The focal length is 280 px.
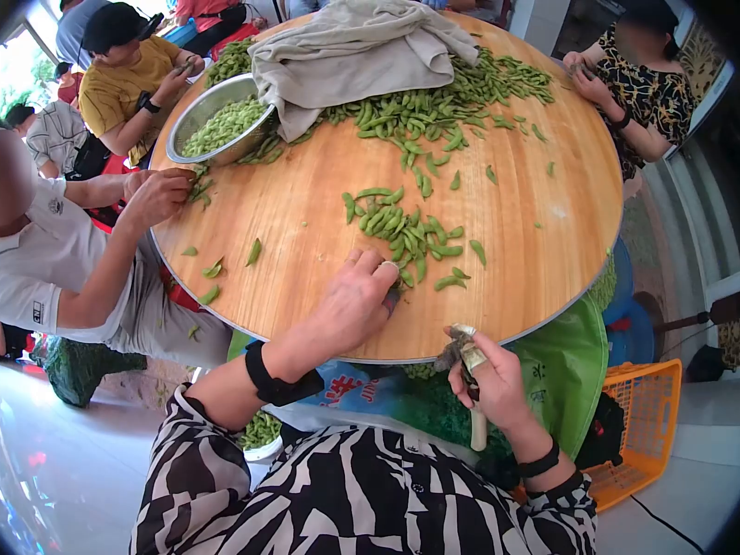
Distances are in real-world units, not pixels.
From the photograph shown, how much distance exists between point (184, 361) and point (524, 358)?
0.760m

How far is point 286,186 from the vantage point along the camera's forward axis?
0.432 m

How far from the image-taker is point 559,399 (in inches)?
14.92

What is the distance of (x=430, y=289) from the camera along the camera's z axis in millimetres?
373

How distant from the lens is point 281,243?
404 mm

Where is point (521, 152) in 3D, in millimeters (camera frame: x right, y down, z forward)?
(279, -231, 431)

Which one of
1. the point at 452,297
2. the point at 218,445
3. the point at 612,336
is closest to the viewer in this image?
the point at 218,445

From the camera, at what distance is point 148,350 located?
0.563 meters

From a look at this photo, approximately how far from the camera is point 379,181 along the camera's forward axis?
1.385 feet

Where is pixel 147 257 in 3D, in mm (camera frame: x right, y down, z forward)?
(-665, -70, 659)

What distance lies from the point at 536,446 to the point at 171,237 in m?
0.641

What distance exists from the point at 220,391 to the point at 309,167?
0.362 m

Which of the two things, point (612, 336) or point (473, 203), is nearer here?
point (473, 203)

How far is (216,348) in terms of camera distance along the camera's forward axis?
0.591 metres

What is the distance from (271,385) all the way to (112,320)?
2.128ft

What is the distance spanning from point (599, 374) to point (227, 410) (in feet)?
1.787

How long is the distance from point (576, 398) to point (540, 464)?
0.593 feet

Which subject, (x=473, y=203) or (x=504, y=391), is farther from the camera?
(x=473, y=203)

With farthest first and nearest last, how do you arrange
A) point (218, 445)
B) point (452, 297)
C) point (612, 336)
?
point (612, 336)
point (452, 297)
point (218, 445)

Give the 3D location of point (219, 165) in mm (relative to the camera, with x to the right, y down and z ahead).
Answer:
(-282, -215, 454)

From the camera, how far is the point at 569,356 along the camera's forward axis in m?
0.388

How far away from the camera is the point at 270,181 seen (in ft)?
1.436
